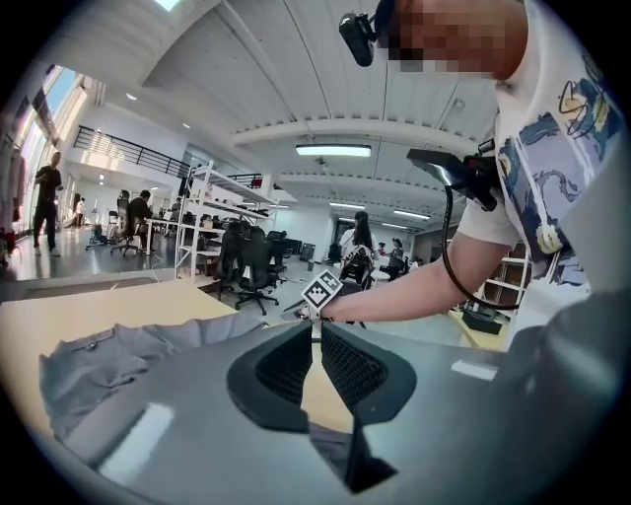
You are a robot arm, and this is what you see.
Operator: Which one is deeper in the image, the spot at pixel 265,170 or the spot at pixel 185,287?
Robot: The spot at pixel 265,170.
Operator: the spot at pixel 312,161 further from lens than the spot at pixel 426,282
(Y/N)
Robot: Y.
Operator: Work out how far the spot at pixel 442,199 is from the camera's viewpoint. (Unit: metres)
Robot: 2.87 m.
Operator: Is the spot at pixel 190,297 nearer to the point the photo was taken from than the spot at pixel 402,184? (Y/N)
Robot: Y.
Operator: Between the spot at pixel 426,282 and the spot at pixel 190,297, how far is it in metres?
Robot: 0.88 m.
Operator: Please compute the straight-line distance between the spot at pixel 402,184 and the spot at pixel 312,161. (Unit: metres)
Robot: 2.23 m.
